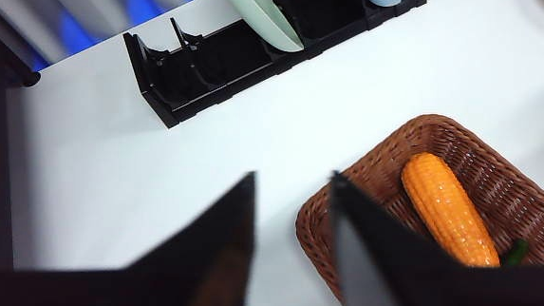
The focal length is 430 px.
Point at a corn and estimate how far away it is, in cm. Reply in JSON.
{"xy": [439, 197], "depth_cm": 40.1}
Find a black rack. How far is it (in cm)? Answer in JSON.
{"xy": [183, 81], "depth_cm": 60.9}
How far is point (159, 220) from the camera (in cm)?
51.1
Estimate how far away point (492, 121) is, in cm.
50.4
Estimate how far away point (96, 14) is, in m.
0.68
